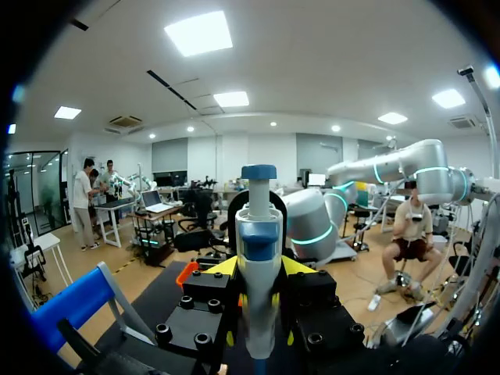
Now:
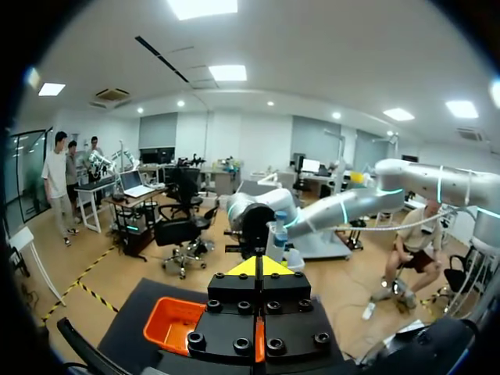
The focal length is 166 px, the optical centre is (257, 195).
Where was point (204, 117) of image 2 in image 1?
[213, 141]
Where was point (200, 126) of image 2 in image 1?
[210, 150]
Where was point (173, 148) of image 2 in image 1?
[185, 172]
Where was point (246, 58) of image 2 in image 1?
[246, 84]
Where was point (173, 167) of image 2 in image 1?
[186, 189]
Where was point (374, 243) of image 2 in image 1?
[380, 244]
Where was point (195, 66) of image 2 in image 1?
[202, 95]
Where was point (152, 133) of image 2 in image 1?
[165, 158]
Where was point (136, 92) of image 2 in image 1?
[148, 119]
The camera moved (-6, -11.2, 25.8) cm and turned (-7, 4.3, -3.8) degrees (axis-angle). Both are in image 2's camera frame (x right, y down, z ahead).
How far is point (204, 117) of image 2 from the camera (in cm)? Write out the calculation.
Same point in image 1: (213, 141)
Lens distortion: too large to triangulate
Depth ≈ 460.3 cm
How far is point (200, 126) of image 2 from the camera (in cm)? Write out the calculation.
Same point in image 1: (210, 150)
Lens distortion: too large to triangulate
Depth ≈ 468.1 cm
